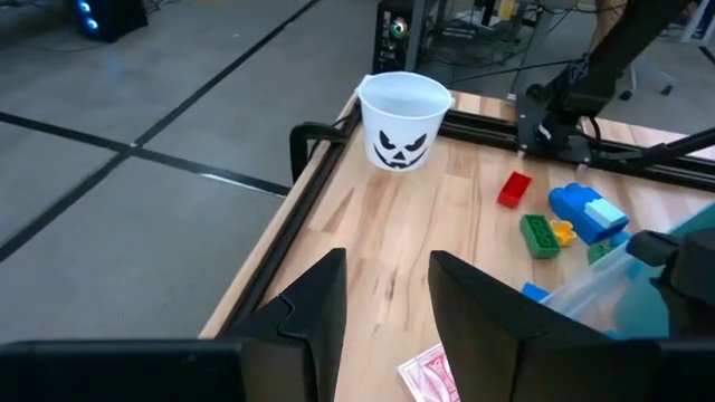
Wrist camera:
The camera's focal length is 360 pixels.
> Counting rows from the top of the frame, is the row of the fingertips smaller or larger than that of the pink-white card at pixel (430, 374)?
Smaller.
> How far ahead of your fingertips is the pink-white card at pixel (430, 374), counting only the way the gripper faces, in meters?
0.190 meters.
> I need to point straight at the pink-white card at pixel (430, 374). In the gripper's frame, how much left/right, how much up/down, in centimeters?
6.1 centimeters right / 23.3 centimeters down.
